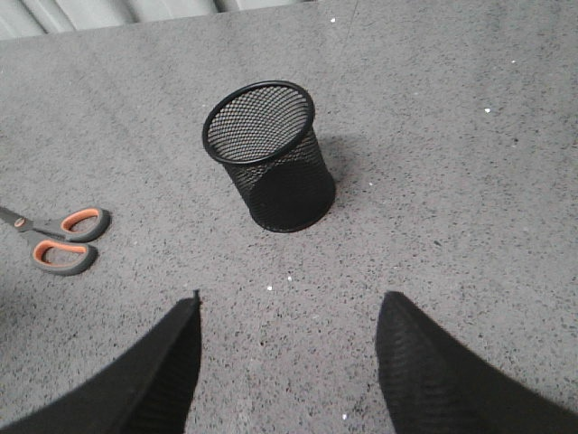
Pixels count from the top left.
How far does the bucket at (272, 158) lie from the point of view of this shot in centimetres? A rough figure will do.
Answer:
30cm
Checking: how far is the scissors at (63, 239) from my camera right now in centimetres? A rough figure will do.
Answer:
46cm
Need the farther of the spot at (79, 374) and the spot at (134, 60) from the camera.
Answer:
the spot at (134, 60)
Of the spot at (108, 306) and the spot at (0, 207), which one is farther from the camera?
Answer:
the spot at (0, 207)
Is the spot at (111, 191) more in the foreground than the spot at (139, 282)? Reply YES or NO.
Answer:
NO
